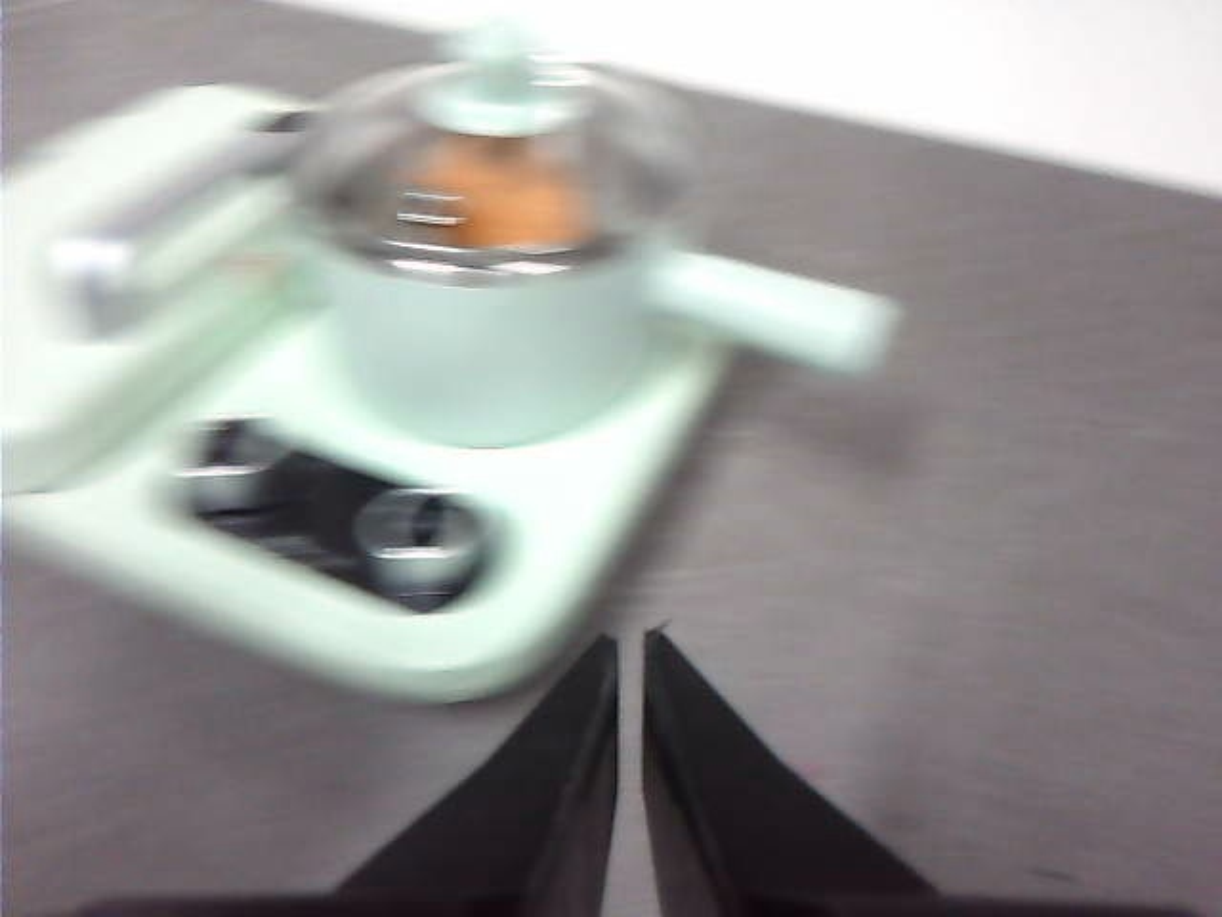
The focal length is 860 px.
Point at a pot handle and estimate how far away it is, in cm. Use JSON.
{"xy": [829, 325], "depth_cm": 30.9}
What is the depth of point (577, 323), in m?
0.31
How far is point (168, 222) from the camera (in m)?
0.33
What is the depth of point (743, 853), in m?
0.07
